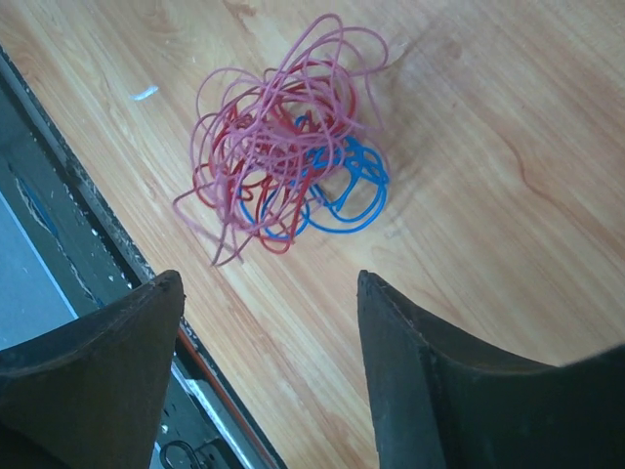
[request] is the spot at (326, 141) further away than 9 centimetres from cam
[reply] yes
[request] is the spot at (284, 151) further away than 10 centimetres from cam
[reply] yes
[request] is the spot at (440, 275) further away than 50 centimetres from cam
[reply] no
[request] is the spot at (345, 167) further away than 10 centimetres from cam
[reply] yes
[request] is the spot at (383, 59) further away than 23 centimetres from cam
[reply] no
